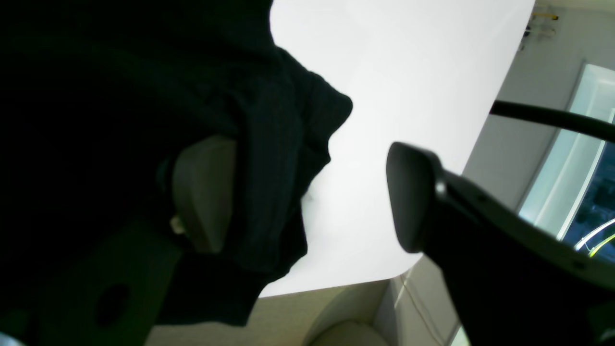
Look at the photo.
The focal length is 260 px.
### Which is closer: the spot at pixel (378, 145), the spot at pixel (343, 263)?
the spot at pixel (378, 145)

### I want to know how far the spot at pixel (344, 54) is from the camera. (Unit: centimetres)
15.7 cm

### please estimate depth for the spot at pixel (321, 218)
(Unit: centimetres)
19.7 cm

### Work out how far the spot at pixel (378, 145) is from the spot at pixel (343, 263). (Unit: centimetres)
10.7 cm

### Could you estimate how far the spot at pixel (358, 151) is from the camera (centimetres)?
19.0 cm

